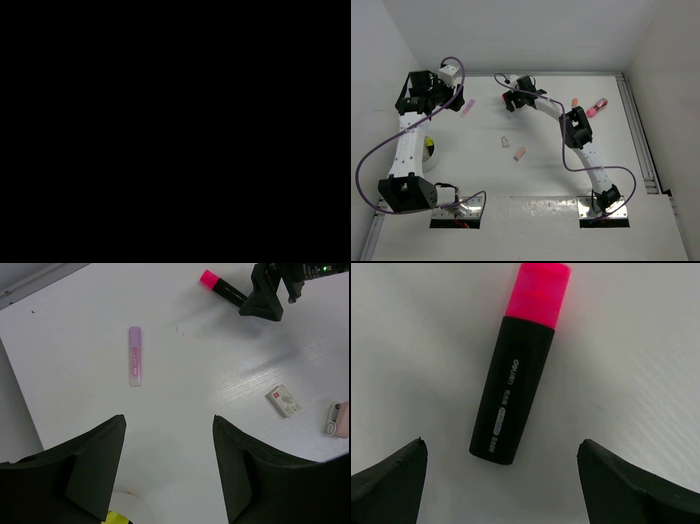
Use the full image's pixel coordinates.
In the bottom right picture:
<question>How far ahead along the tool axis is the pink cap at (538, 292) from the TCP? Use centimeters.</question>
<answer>6.0</answer>
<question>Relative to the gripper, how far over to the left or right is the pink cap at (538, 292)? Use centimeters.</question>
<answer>right 1.8</answer>
